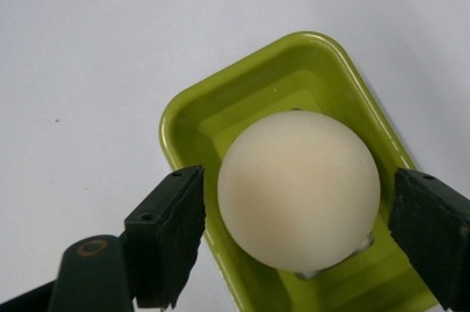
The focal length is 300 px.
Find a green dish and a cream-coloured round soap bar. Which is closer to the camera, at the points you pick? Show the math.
Green dish: pixel (298, 75), depth ≈ 14.9 cm
Cream-coloured round soap bar: pixel (298, 185), depth ≈ 11.2 cm
Comparison: 11.2 < 14.9
Closer: cream-coloured round soap bar
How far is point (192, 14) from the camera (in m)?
0.176
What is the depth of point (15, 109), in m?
0.180
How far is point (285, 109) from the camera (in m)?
0.156
